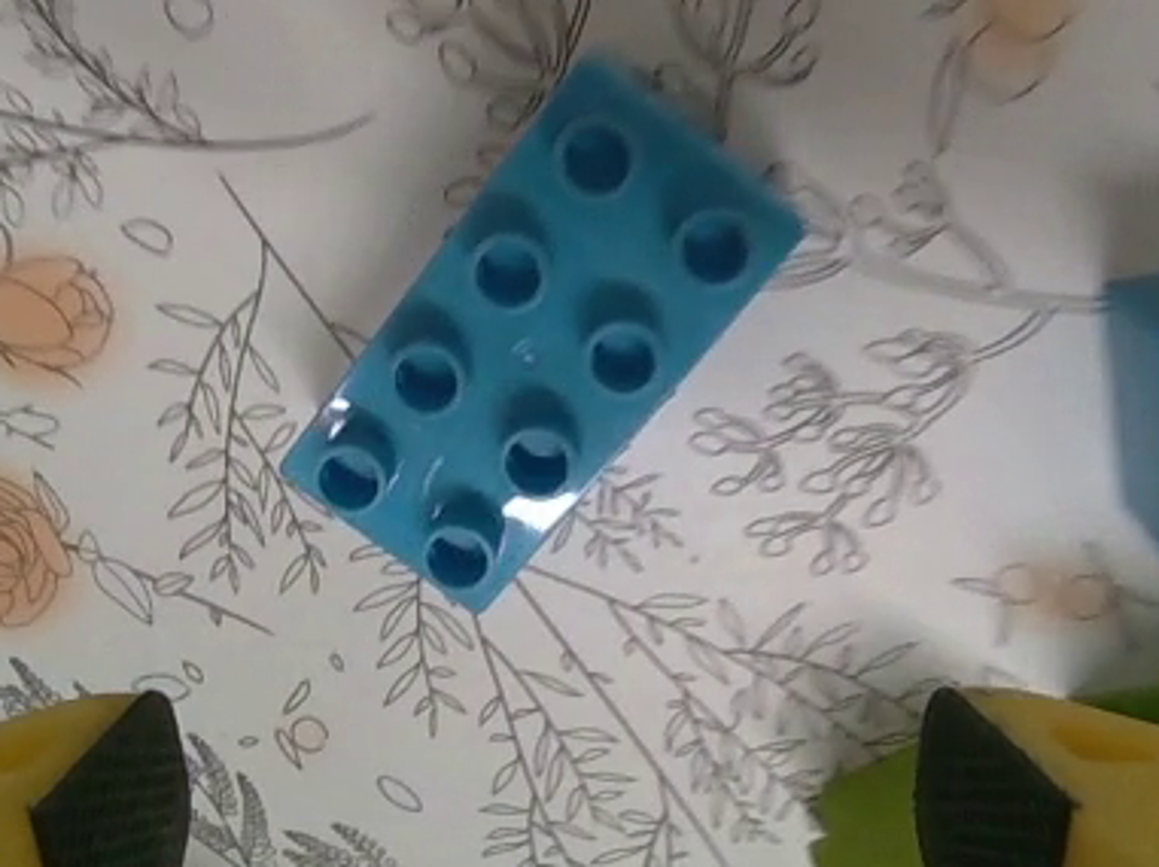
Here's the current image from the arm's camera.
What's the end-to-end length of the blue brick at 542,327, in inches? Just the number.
2.5
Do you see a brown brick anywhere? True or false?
False
